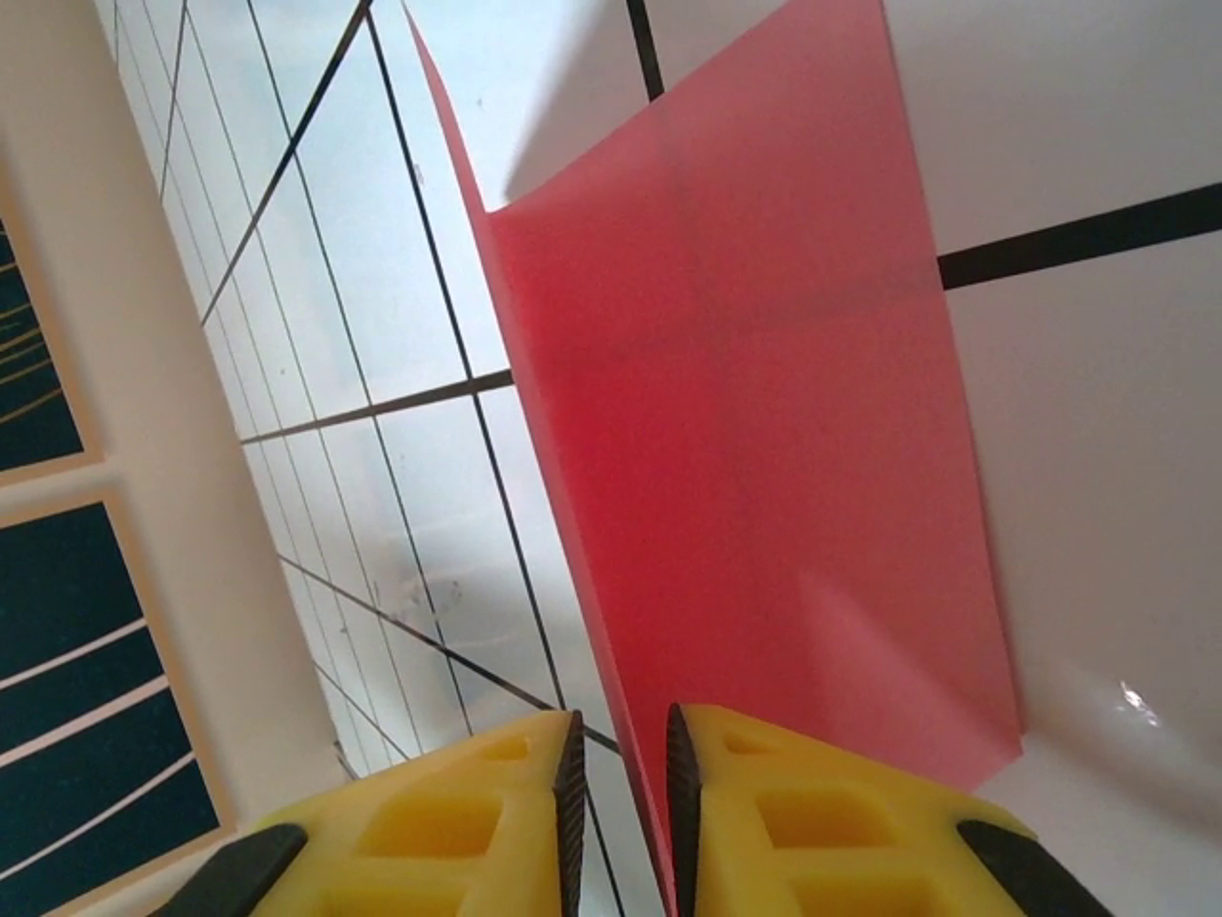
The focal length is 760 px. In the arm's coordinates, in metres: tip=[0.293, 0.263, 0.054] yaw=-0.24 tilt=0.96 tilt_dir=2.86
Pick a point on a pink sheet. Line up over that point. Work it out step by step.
Pink sheet: at (718, 300)
Going straight down, the gripper lands at: (851, 622)
Error right in the picture ≈ -0.030 m
Error up in the picture ≈ 0.043 m
Picture right, in the arm's axes = (cos(yaw), sin(yaw)) = (cos(-0.24), sin(-0.24)) = (0.971, -0.238)
Picture up, in the arm's axes = (-sin(yaw), cos(yaw)) = (0.238, 0.971)
Move = error right * picture right + error up * picture up = -0.030 * (0.971, -0.238) + 0.043 * (0.238, 0.971) = (-0.019, 0.049) m
Target = tip + move = (0.293, 0.263) + (-0.019, 0.049) = (0.274, 0.312) m
Distance to move = sqrt((-0.019)^2 + 0.049^2) = 0.053 m
Lined up to begin with (within 0.02 m)? 0.053 >= 0.02, so no
